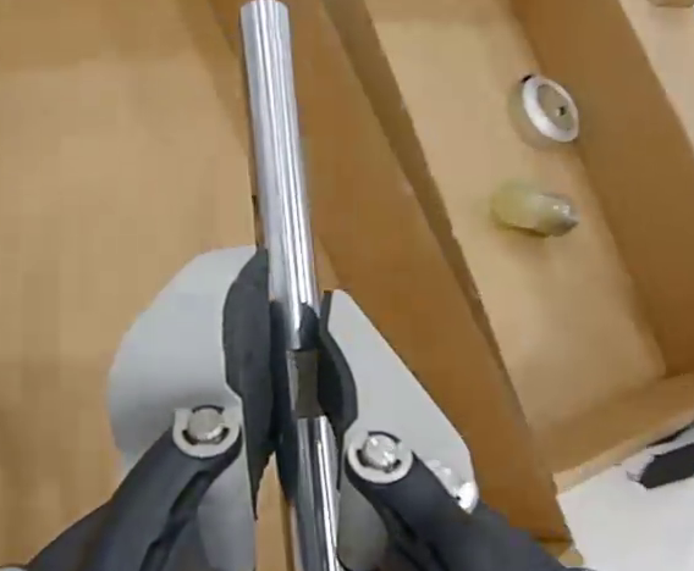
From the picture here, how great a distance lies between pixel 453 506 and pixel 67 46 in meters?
0.257

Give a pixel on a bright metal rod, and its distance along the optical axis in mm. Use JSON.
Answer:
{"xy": [280, 137], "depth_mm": 134}

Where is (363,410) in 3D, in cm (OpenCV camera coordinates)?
(0.3, 2.1, 9.7)

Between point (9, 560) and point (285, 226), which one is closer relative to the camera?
point (285, 226)

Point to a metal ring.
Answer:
(545, 110)

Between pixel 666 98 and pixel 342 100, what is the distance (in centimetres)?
23.5

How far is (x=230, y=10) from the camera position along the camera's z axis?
0.939ft

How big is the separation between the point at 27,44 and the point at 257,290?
0.653 ft

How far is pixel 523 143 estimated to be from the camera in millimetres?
391

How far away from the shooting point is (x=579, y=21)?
1.337 ft

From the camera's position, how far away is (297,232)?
0.131 meters

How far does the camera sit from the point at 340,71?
0.819 feet

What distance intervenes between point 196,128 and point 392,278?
0.115 meters

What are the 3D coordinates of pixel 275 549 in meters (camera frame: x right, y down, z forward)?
(-0.028, 0.105, 0.227)

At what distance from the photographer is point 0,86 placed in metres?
0.229

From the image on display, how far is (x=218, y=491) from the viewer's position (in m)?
0.084

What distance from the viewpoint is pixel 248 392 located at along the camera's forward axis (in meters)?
0.110

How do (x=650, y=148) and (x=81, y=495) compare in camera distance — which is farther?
(x=650, y=148)
